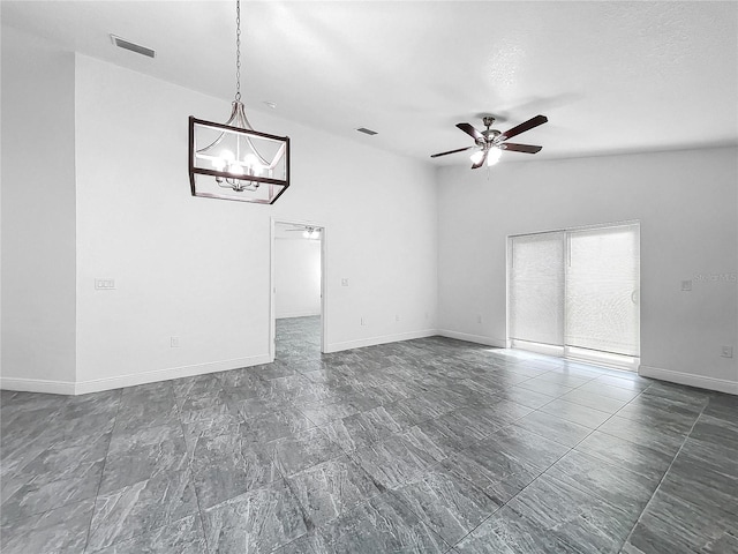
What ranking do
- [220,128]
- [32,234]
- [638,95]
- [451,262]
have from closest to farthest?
[220,128]
[638,95]
[32,234]
[451,262]

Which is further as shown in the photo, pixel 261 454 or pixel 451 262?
pixel 451 262

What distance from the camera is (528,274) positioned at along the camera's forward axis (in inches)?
220

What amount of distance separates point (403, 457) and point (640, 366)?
3946 millimetres

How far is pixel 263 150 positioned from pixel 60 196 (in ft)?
7.87

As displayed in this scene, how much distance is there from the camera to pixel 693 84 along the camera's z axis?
262 cm

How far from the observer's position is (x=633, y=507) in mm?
1857

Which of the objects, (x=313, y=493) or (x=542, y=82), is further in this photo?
(x=542, y=82)

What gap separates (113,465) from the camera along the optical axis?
2250 millimetres

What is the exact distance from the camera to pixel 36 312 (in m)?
3.56

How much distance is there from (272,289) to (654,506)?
4.51 metres

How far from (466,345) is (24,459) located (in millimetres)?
5742

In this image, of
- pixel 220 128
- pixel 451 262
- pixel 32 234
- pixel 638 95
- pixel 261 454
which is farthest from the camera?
pixel 451 262

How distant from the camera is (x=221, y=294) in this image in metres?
4.40

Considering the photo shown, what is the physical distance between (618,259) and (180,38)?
6.03m

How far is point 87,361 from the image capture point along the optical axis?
3572 millimetres

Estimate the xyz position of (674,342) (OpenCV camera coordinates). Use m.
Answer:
(3.93, 0.84, 4.02)

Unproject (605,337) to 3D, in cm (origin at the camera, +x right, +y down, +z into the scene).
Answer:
(355, 91, 469)

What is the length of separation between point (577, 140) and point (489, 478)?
4.26 metres

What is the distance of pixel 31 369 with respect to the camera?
357 cm

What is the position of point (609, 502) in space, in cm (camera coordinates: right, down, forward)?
(146, 137, 190)

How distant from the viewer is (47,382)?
139 inches

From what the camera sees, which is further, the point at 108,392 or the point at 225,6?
the point at 108,392
